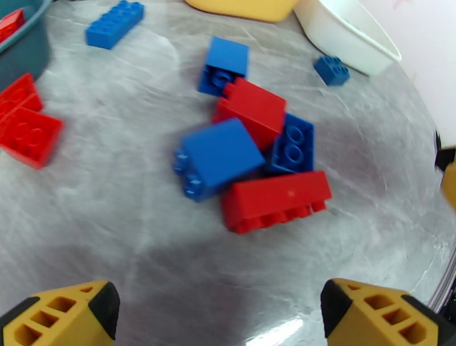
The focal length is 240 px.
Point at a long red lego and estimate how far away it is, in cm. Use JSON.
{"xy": [253, 204], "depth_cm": 12.4}
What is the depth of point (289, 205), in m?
0.13
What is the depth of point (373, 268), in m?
0.17
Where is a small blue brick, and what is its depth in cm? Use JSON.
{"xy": [227, 59], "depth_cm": 16.0}
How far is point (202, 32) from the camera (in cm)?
21.3
